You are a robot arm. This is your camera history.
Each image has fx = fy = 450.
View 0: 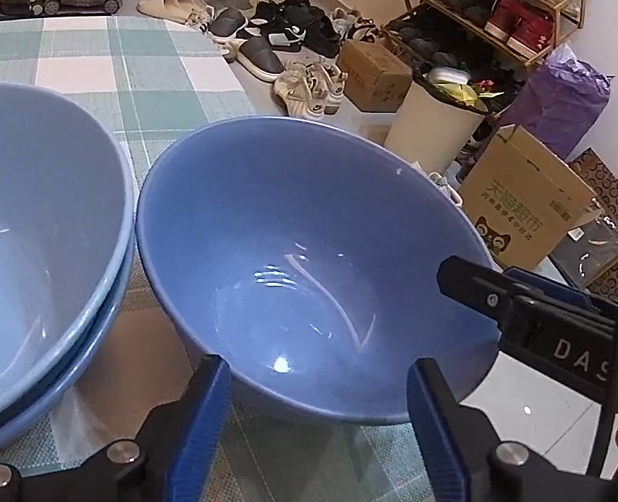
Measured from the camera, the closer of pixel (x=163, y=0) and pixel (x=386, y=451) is pixel (x=386, y=451).
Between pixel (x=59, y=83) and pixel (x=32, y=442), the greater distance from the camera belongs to pixel (x=59, y=83).
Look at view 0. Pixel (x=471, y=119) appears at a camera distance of 1422 millimeters.
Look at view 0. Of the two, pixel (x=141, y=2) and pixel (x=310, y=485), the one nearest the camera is pixel (x=310, y=485).
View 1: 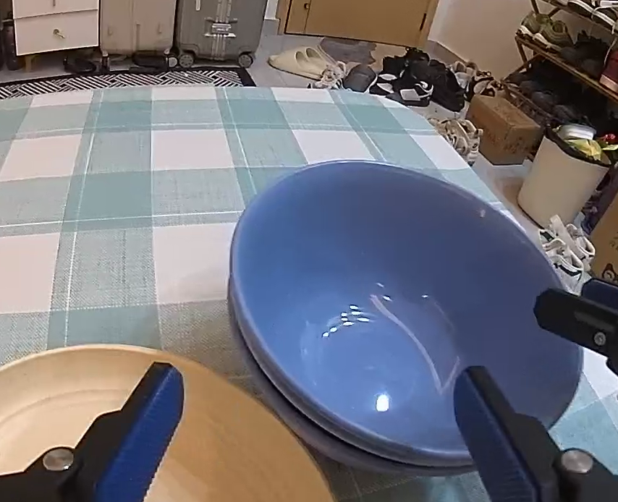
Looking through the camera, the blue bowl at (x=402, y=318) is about 343 millimeters away.
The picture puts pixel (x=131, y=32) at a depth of 1827 millimeters.
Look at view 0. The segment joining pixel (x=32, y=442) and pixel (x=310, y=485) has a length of 151 millimeters.
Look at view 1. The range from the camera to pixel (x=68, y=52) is 1858 millimeters.
